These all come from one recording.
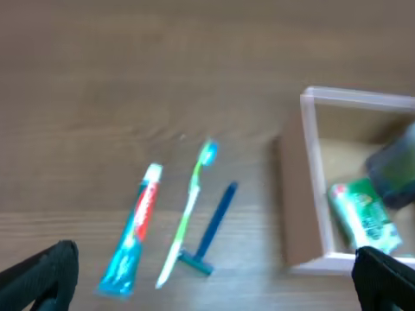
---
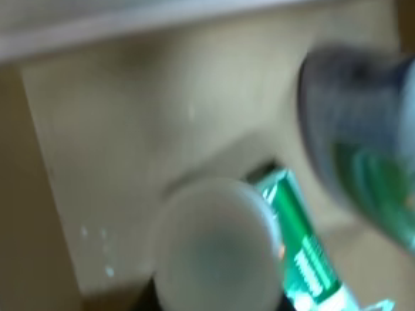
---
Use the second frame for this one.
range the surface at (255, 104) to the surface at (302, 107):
2 centimetres
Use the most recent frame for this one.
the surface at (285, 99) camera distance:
23 centimetres
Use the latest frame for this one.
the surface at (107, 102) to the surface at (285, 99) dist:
9 centimetres
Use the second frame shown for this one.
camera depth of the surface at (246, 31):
22 centimetres
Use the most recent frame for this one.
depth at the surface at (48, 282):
19 centimetres
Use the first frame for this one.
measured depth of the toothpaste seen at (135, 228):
31 centimetres
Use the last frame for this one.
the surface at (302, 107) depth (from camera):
22 centimetres
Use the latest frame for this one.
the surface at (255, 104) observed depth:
23 centimetres
